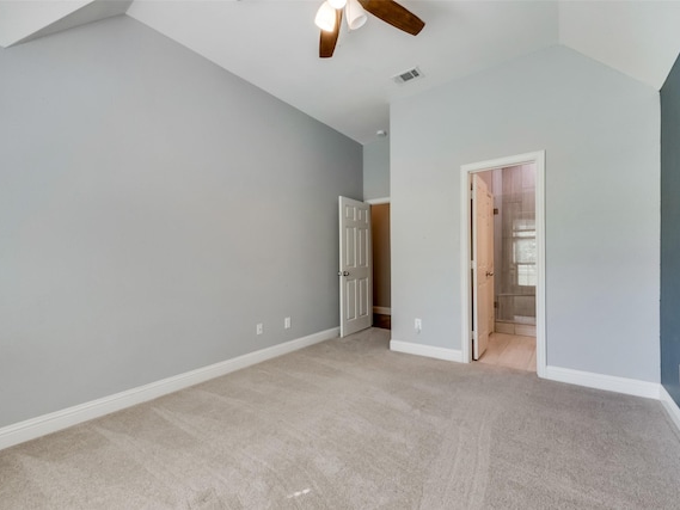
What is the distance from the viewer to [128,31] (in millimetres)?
2426

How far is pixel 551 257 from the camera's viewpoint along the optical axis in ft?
8.53

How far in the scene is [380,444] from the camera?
1.77 meters

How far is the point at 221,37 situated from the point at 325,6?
3.93 feet

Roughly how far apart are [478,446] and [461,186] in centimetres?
234

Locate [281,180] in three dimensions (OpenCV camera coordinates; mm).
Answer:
(-680, -880, 3606)

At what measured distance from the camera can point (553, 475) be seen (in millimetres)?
1462

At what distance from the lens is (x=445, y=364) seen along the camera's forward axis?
10.0 feet

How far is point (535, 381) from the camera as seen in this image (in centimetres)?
257

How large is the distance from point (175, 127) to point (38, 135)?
895 mm

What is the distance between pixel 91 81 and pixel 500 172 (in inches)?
200

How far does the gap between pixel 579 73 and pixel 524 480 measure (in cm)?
311

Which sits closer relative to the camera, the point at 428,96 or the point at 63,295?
the point at 63,295

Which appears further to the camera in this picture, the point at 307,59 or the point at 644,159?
the point at 307,59

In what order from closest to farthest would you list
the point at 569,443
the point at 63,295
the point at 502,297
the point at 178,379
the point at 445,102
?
the point at 569,443 → the point at 63,295 → the point at 178,379 → the point at 445,102 → the point at 502,297

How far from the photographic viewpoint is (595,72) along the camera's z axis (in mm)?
2413

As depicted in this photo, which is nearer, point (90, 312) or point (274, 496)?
point (274, 496)

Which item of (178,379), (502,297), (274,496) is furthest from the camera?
(502,297)

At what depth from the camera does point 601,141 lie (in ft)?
7.85

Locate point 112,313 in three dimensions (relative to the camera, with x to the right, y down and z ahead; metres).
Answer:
(-1.69, 0.44, 2.34)

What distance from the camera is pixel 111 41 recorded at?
2.34 meters

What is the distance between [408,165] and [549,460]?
291cm

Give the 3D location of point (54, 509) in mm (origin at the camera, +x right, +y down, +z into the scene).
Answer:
(-1298, 1163, 1445)
